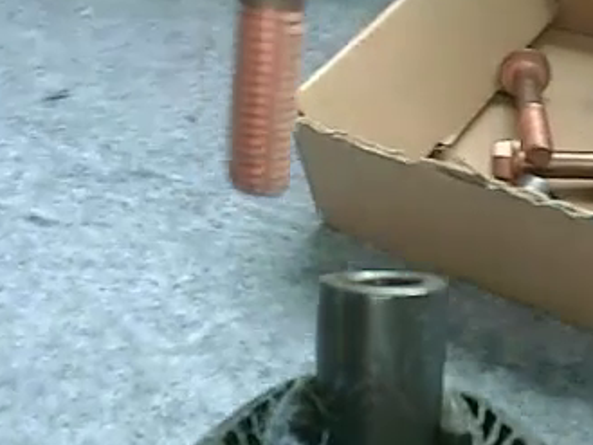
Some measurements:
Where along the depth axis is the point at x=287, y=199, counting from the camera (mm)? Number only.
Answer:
303
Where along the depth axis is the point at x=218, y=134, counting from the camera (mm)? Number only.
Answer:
339
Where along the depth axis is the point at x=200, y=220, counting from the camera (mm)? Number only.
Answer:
302
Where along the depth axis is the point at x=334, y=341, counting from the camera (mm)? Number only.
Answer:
109
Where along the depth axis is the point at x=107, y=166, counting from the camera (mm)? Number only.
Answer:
336
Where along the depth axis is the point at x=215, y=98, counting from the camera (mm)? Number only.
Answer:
359
